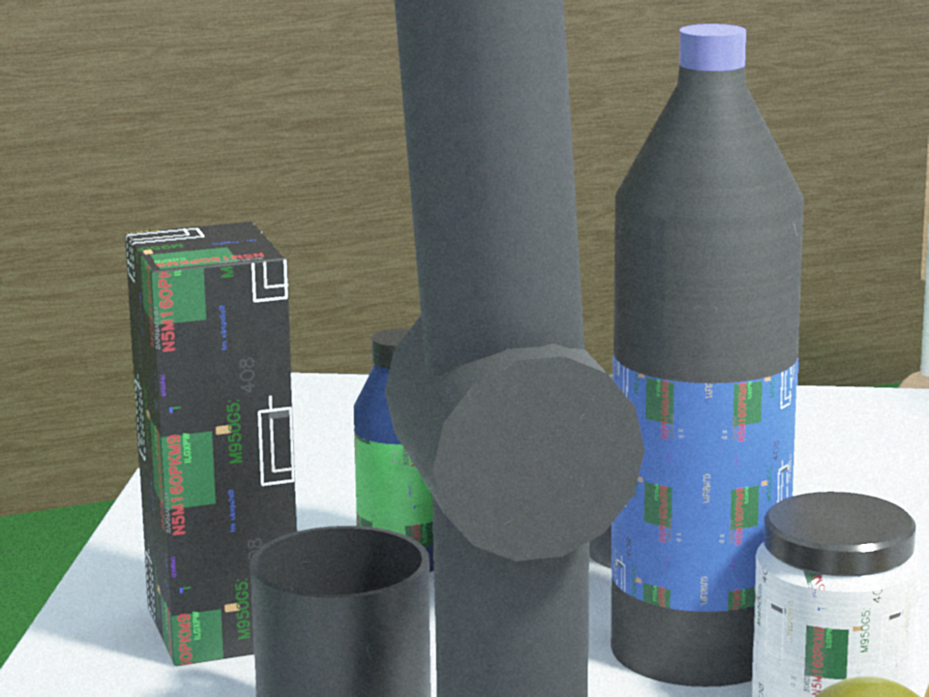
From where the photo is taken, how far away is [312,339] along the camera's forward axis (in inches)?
146.94

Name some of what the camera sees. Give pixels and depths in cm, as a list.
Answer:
- jar (834, 593): 100.1 cm
- mug (342, 627): 96.3 cm

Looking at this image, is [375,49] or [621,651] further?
[375,49]

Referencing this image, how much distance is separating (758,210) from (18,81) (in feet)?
8.43

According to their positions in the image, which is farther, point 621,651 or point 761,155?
point 621,651

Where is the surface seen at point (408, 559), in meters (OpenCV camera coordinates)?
(-0.025, 0.095, 1.019)

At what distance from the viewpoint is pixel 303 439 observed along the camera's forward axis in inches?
55.70

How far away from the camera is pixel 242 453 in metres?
1.09

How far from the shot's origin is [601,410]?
0.83 m

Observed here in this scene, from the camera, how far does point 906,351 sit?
13.709ft

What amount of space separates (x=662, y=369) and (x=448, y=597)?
0.708ft

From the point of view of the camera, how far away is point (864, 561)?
3.278ft

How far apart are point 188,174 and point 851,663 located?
2.67 metres

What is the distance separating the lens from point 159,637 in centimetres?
114.4

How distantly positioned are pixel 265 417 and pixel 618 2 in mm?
2763

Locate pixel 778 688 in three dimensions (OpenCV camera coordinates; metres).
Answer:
(0.144, 0.156, 1.030)

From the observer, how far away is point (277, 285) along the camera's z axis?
3.506ft

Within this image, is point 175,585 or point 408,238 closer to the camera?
point 175,585
